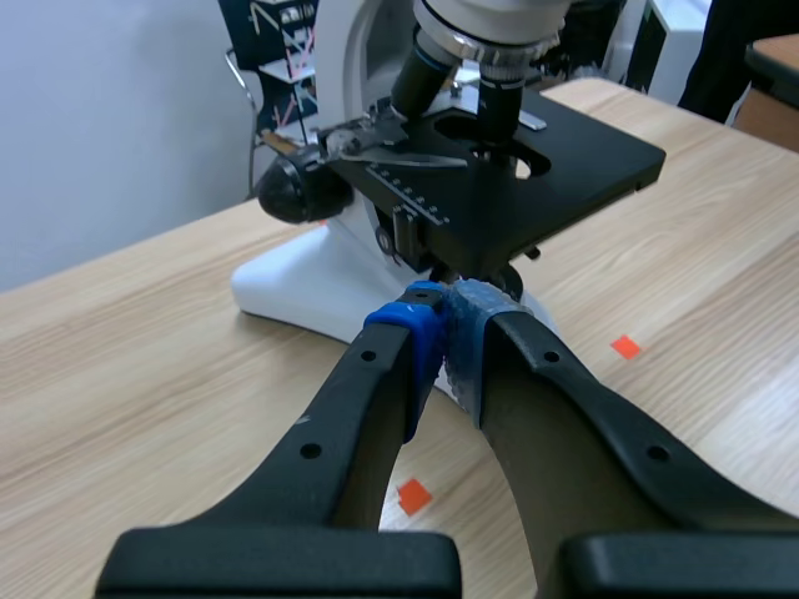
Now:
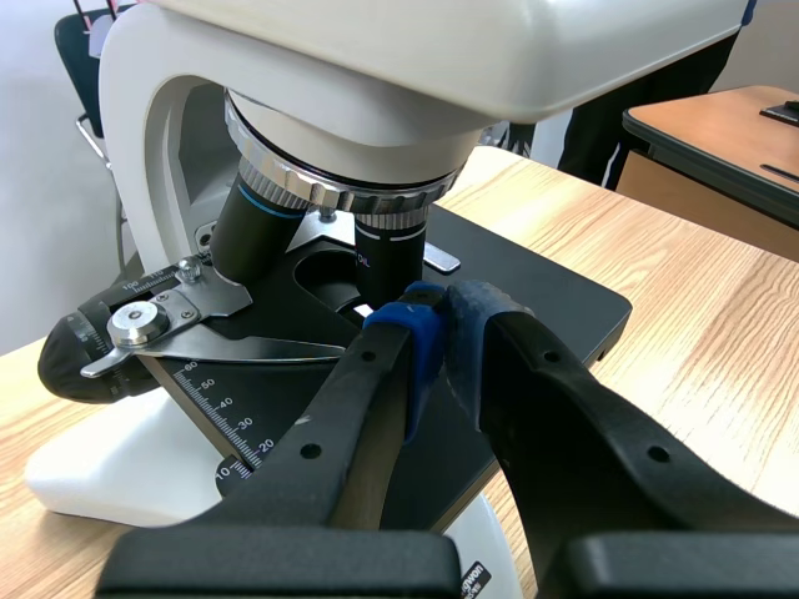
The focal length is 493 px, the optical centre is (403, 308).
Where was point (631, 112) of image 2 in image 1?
[756, 46]
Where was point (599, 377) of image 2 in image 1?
[665, 271]
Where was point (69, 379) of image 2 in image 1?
[278, 199]
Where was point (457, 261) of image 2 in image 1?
[544, 123]
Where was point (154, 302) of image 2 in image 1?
[352, 130]
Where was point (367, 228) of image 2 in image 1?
[488, 79]
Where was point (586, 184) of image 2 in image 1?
[693, 116]
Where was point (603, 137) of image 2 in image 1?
[728, 77]
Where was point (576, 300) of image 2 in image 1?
[626, 151]
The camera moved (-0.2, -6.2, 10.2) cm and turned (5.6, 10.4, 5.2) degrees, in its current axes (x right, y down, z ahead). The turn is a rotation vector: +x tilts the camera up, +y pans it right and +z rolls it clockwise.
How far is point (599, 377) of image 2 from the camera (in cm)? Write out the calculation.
In image 1: (665, 271)
Lens distortion: small
Without the rotation = (665, 271) rotated by (-5.6, -10.4, -5.2) degrees = (557, 302)
Disparity in y = 302 - 377 = -75 px
Pixels from centre = 302 - 308 = -6 px
Depth = (focal length × move down - pixels from centre × move ahead) / disparity = (493 × (-6.2) - (-6) × 10.2) / (-75) = (-3056.6 - (-61.2)) / (-75) = -2995.4 / (-75) = 39.9 cm
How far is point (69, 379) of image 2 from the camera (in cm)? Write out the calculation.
In image 1: (278, 199)
Lens distortion: small
Without the rotation = (278, 199) rotated by (-5.6, -10.4, -5.2) degrees = (172, 260)
Disparity in y = 260 - 379 = -119 px
Pixels from centre = 260 - 308 = -48 px
Depth = (focal length × move down - pixels from centre × move ahead) / disparity = (493 × (-6.2) - (-48) × 10.2) / (-119) = (-3056.6 - (-489.6)) / (-119) = -2567 / (-119) = 21.6 cm
